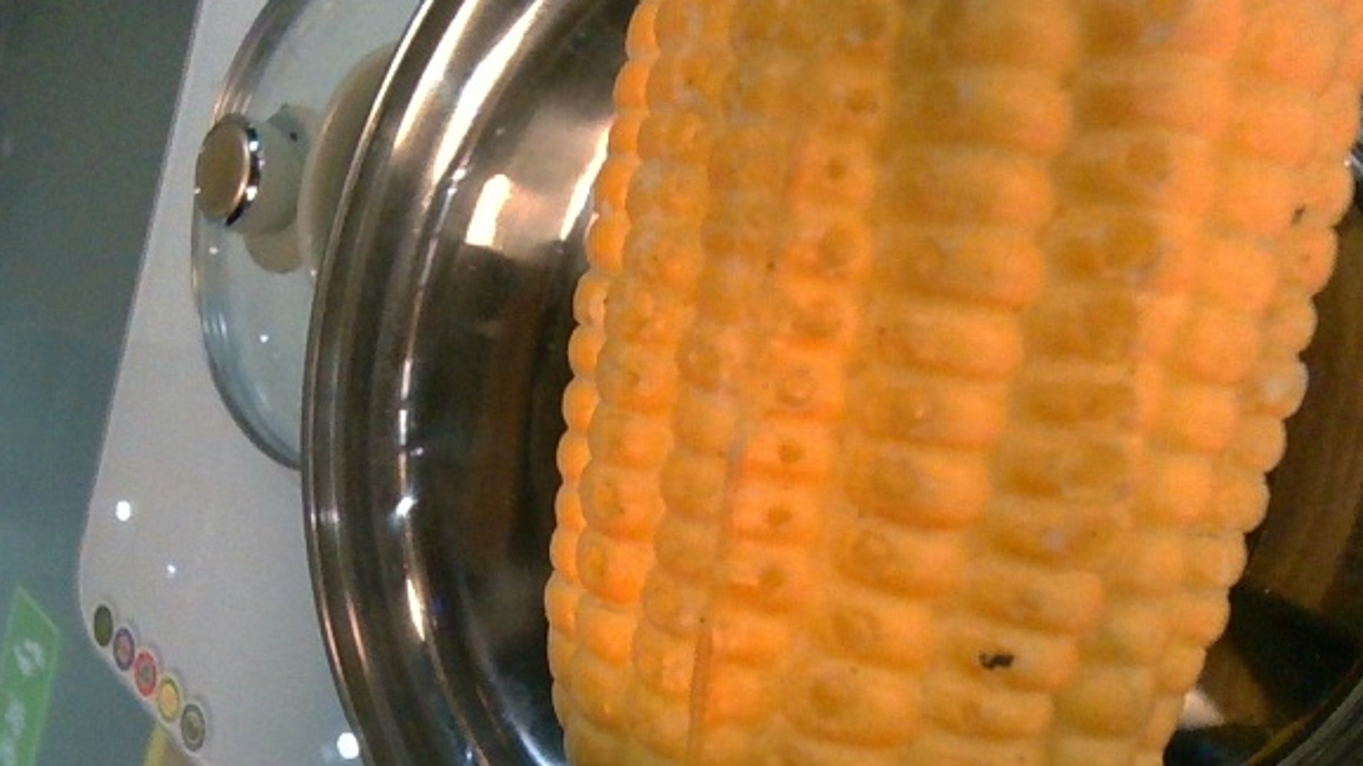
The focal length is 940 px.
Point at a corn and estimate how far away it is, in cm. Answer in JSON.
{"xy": [960, 248], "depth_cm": 5.6}
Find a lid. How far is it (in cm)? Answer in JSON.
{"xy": [314, 53], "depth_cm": 41.6}
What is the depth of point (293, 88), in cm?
42.3
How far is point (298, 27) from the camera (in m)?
0.423
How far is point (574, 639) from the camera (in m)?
0.069
